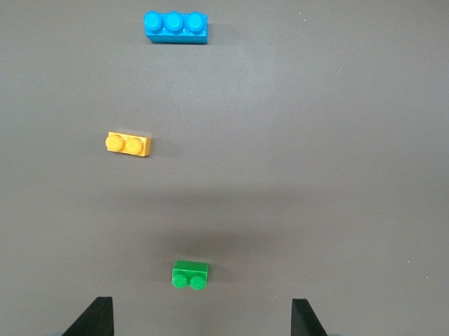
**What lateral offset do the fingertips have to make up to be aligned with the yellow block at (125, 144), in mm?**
Left 150 millimeters.

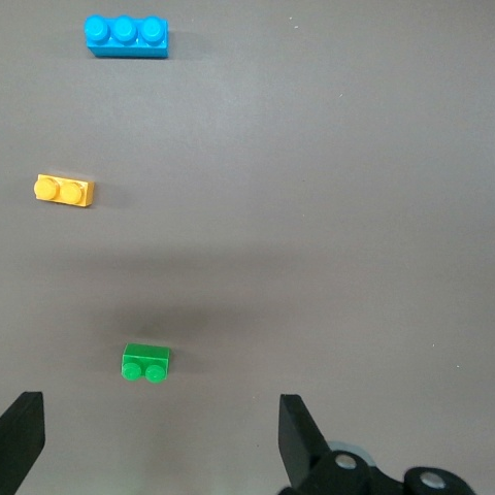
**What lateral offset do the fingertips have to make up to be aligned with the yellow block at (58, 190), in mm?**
Left 153 millimeters.

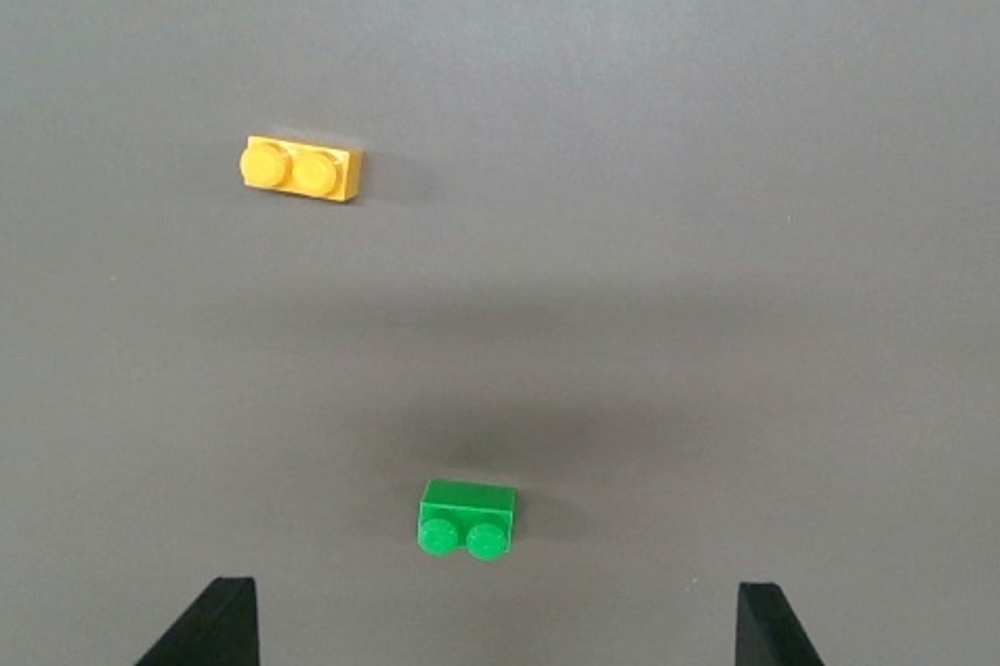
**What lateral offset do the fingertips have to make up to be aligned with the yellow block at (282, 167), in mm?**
Left 155 millimeters.

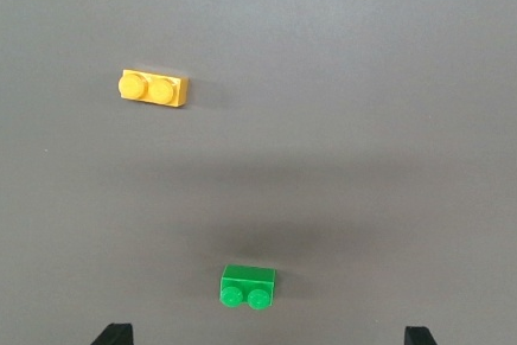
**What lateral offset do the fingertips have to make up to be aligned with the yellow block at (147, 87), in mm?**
Left 155 millimeters.

